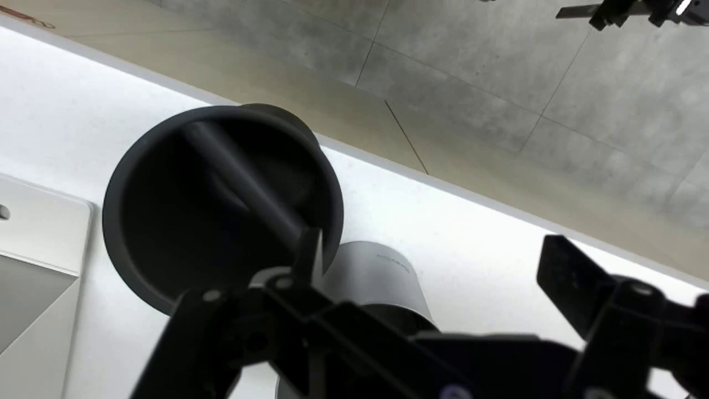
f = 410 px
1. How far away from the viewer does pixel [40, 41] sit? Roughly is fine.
39 centimetres from the camera.
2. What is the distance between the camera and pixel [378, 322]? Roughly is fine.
9 centimetres or so.
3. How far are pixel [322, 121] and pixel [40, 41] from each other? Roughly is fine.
It comes to 33 centimetres.
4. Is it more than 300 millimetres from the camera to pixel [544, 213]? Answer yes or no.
Yes.
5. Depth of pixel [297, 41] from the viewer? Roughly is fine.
Depth: 123 centimetres.
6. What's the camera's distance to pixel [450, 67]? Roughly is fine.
Somewhere near 129 centimetres.
